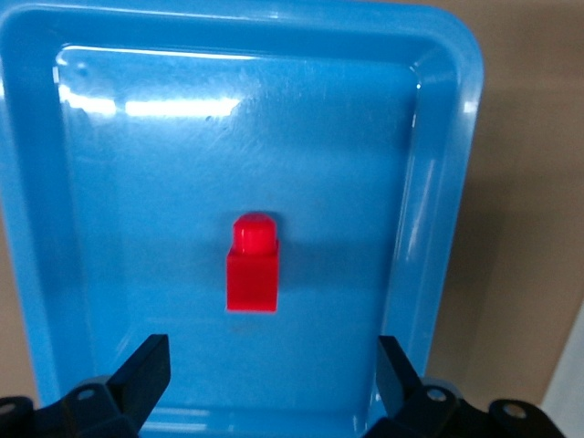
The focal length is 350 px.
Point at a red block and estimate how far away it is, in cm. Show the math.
Location: (253, 265)
Edge pixels: (251, 311), (254, 213)
Span in pixels = √((254 − 251)² + (311 − 213)²) = 98 px
True span ≈ 6.1 cm
Distance from the camera = focal length × true span ÷ span in pixels = 350 × 6.1 ÷ 98 = 21.8 cm
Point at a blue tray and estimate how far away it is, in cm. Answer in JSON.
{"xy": [438, 182], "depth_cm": 20.5}
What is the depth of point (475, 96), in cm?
18.5
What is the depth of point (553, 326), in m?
0.264
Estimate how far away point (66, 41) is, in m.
0.197
